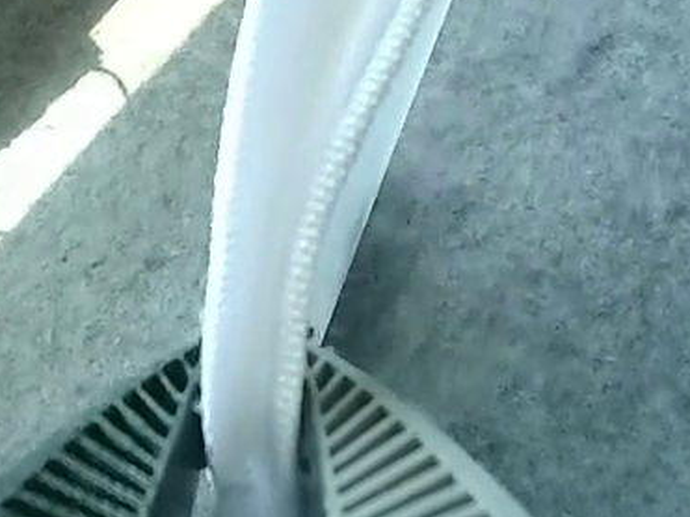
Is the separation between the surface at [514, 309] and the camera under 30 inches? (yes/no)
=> Yes.
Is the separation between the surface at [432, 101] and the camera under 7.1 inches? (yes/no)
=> No.
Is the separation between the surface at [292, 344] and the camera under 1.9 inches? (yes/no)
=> No.
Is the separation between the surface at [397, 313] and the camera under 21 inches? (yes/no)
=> Yes.
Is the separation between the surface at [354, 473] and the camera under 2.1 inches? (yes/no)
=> No.
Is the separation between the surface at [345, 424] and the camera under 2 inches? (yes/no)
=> No.
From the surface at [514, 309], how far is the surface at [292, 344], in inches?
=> 7.5 inches.
